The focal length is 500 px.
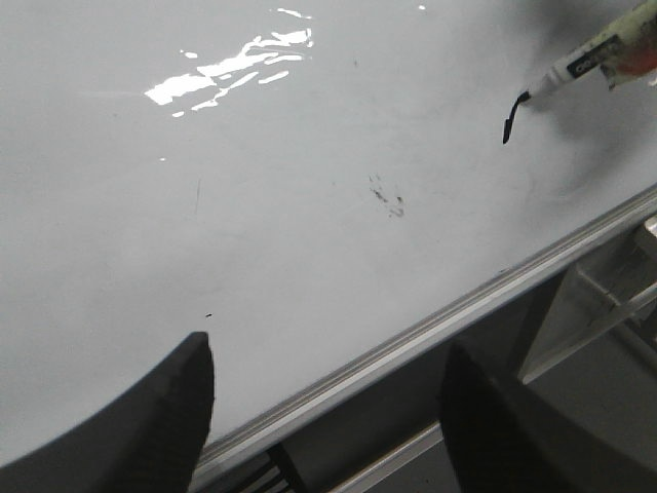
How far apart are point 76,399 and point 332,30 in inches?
8.46

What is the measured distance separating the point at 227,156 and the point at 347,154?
0.063 metres

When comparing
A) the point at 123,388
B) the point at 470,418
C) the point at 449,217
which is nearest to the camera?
the point at 470,418

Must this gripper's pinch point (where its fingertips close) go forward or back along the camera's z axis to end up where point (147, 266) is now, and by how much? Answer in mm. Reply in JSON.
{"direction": "forward", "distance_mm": 124}

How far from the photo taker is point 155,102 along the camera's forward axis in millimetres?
226

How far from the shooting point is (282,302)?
0.271 meters

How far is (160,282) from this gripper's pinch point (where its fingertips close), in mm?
151

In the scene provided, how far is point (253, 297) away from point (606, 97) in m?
0.249

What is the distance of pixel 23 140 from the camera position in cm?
21.1

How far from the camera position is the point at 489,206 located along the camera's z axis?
30.7cm

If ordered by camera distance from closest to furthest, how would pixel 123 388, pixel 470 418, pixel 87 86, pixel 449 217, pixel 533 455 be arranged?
pixel 533 455
pixel 470 418
pixel 87 86
pixel 123 388
pixel 449 217

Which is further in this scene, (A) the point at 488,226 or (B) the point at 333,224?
(A) the point at 488,226

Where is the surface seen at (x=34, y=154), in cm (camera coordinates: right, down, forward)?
(-12.3, -3.0, 21.3)

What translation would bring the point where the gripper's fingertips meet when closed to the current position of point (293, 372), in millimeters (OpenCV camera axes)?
(-20, 49, 168)

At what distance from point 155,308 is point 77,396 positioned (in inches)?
2.12

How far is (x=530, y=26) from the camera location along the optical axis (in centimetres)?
28.7

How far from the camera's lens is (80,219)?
0.225 metres

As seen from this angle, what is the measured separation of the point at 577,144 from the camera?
1.050ft

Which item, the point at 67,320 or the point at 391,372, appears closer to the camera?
the point at 67,320

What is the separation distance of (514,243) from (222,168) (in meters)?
0.190

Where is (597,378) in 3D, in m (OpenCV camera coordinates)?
(0.579, 0.328, 1.100)

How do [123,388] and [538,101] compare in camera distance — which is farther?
[538,101]

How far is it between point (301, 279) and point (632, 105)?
242mm

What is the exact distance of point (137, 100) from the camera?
223 mm

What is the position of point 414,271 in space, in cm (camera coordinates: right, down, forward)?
(5.0, 2.7, 29.9)

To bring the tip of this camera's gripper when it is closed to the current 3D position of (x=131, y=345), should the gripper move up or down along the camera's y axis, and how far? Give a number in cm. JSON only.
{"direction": "down", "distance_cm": 2.5}

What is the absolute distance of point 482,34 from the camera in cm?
27.8
